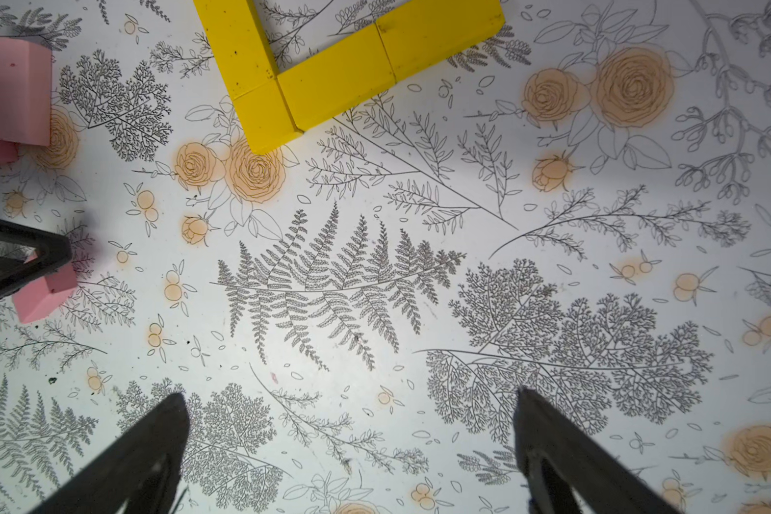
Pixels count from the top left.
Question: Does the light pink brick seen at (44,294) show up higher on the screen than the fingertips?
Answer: yes

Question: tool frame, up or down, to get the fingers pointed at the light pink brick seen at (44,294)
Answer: down

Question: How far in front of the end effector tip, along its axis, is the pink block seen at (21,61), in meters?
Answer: 0.166 meters

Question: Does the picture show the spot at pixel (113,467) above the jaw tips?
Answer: no

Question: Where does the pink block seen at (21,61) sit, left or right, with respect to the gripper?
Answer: left

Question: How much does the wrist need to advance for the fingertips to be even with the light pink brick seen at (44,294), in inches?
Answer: 4.4 inches

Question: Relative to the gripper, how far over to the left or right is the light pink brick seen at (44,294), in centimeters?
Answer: left 20.3 centimeters

